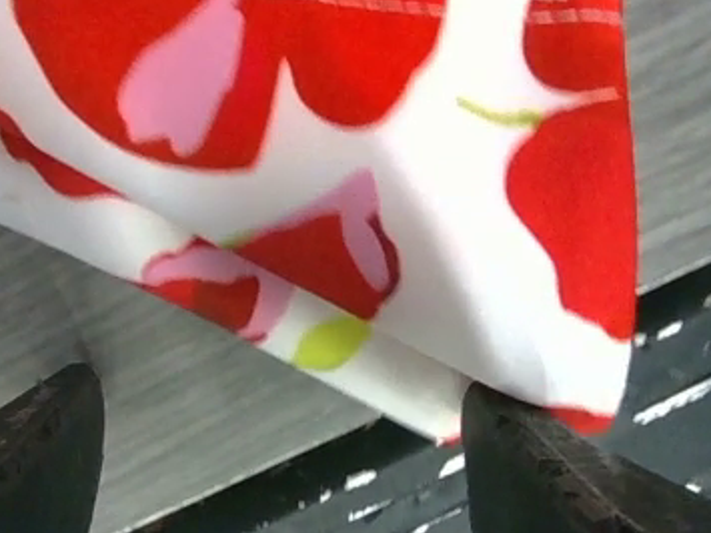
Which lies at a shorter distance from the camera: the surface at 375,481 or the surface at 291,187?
The closer one is the surface at 291,187.
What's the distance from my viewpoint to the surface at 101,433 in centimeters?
That's 13.8 centimeters.
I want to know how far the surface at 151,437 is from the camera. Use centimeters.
The surface at 151,437 sits about 15.5 centimeters away.
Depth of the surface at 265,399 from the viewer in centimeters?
15.8 centimeters.
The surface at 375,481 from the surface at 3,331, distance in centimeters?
I'd say 7.7 centimeters.
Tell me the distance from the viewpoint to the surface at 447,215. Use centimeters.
About 12.8 centimeters from the camera.
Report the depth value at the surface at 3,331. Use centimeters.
Close to 14.0 centimeters.
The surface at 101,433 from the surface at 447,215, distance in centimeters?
About 6.6 centimeters, straight-line.
